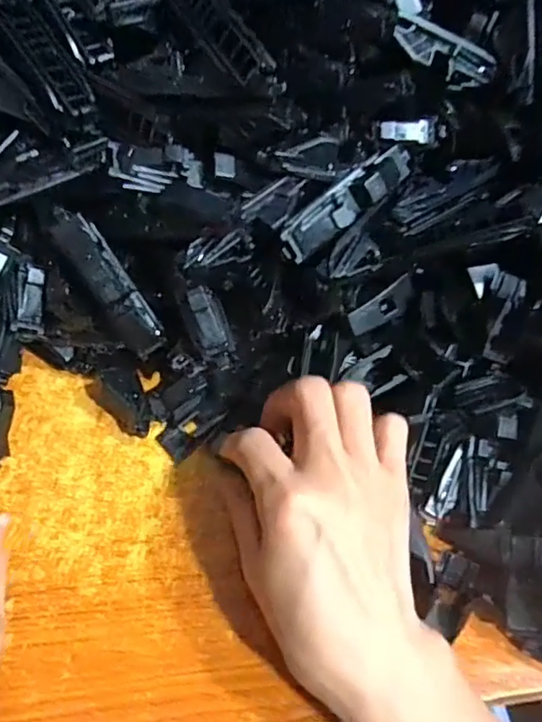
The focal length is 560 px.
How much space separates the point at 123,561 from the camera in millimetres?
266

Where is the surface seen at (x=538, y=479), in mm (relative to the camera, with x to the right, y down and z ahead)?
(121, 54, 256)

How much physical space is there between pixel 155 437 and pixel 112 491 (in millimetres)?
35

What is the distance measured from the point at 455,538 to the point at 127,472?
165 mm

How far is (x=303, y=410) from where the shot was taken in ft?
0.770

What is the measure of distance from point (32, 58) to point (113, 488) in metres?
0.199

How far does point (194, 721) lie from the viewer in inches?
9.35

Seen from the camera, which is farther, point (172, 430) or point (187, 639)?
point (172, 430)

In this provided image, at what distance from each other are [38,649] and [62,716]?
0.095ft

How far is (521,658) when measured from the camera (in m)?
0.257

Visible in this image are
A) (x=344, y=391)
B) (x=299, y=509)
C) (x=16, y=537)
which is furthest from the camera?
(x=16, y=537)

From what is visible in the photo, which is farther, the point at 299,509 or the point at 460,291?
the point at 460,291

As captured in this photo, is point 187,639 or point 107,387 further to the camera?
point 107,387

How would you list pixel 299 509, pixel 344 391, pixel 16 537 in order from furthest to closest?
pixel 16 537, pixel 344 391, pixel 299 509

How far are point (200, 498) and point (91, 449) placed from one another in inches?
2.46

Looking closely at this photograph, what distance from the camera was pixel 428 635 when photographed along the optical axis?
0.734 feet

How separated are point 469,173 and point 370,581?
0.633 ft

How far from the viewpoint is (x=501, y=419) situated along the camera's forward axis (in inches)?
10.61

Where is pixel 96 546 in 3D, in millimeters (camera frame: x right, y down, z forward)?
(-83, 89, 269)

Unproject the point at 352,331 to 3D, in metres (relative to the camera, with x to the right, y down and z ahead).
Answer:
(0.040, -0.015, 0.280)

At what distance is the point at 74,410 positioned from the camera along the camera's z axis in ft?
0.986

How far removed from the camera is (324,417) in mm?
235

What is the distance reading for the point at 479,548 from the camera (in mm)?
264
